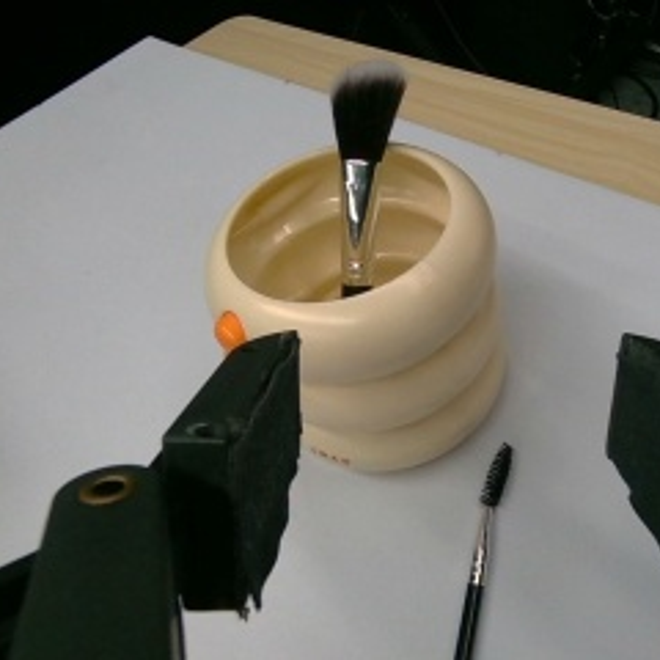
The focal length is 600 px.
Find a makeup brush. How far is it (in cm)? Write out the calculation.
Pixel: (372, 83)
Opposite edges: (341, 250), (373, 61)
Apparent span = sqrt((373 - 341)^2 + (250 - 61)^2) = 192 px
Actual span ≈ 6.8 cm
Distance = focal length * actual span / apparent span = 600 * 6.8 / 192 = 21.2 cm
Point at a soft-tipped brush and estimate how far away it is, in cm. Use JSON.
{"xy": [501, 463], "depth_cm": 23.6}
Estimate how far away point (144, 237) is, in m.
0.379
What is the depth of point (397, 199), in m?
0.243
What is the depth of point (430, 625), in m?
0.208
